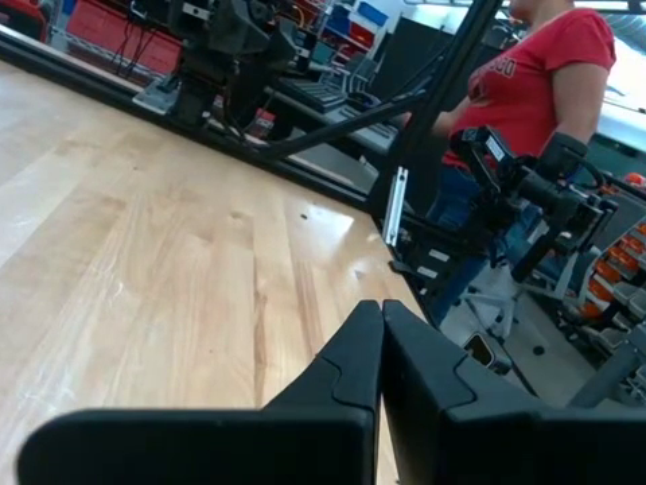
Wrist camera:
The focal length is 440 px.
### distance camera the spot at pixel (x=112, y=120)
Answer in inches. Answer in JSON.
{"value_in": 24.7}

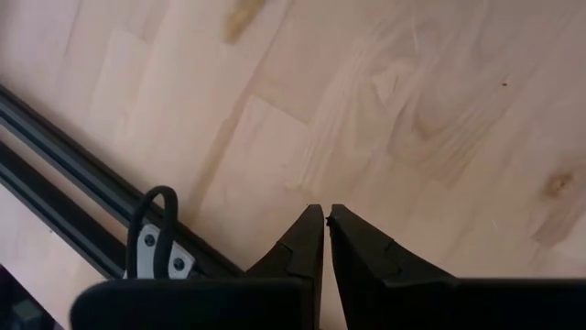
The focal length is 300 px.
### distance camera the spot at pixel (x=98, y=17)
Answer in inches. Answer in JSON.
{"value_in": 9.8}

